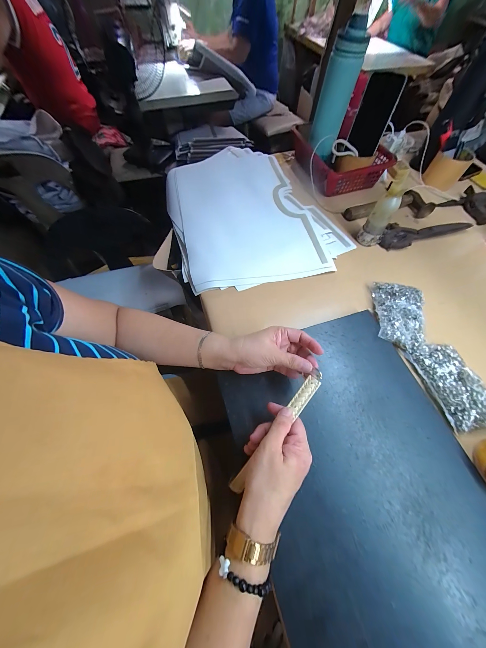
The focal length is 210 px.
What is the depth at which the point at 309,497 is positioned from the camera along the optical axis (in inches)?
10.43

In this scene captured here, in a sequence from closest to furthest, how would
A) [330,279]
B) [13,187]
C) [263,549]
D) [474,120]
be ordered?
[263,549] → [330,279] → [474,120] → [13,187]

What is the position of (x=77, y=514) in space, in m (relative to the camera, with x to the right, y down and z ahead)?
(-0.101, 0.117, 0.128)

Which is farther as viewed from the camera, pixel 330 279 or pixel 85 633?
pixel 330 279

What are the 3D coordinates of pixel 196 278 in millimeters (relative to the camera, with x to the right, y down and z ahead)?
(-97, -94, 447)

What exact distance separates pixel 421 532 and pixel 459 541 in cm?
3.9

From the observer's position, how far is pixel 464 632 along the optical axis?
0.698 ft

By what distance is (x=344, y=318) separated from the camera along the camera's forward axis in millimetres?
388

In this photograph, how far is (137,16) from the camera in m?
1.07

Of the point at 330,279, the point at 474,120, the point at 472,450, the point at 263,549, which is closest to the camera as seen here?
the point at 263,549

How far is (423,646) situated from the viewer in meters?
0.21

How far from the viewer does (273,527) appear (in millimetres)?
207

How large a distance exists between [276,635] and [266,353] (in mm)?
746

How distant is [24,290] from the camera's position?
0.19 m

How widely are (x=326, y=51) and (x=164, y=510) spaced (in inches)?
34.84

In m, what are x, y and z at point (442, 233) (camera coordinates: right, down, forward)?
(0.466, -0.209, 0.495)

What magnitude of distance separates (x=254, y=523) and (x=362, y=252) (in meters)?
0.53

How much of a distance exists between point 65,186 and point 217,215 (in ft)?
2.77

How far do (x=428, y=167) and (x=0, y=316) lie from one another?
91.4 cm

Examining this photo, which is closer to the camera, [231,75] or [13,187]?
[13,187]

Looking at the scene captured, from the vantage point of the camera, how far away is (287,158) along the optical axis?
2.170 ft

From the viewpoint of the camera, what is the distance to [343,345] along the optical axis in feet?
1.19

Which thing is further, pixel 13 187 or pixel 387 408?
pixel 13 187
